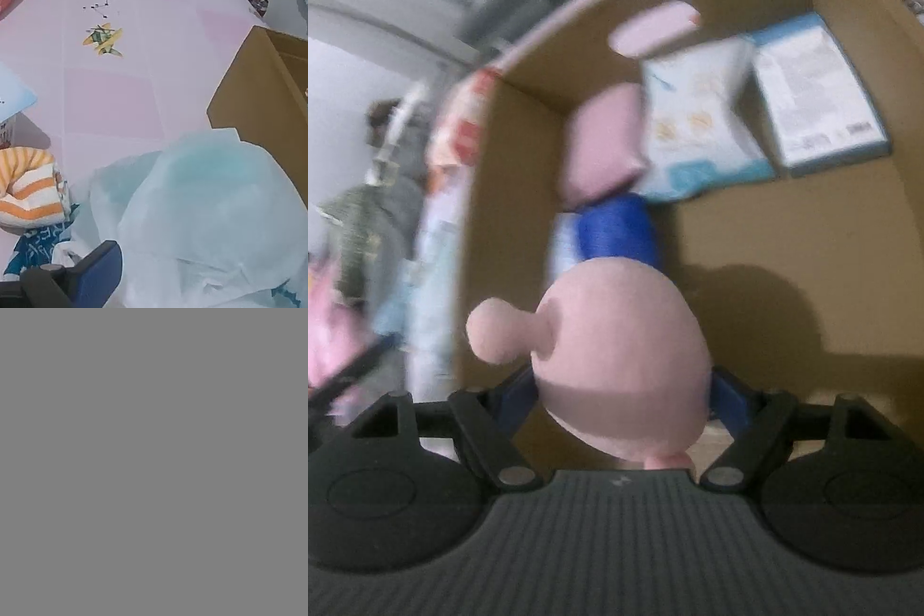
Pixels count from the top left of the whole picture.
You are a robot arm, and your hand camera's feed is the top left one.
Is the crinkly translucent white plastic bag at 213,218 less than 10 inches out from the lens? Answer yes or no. yes
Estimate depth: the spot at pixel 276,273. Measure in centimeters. around 19.8 centimeters
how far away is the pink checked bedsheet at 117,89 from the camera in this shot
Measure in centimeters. around 40.9 centimeters
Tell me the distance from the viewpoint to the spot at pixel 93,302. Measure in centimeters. around 11.1 centimeters
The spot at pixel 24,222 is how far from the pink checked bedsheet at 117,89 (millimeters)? around 200 millimeters
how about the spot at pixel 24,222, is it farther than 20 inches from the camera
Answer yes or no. no
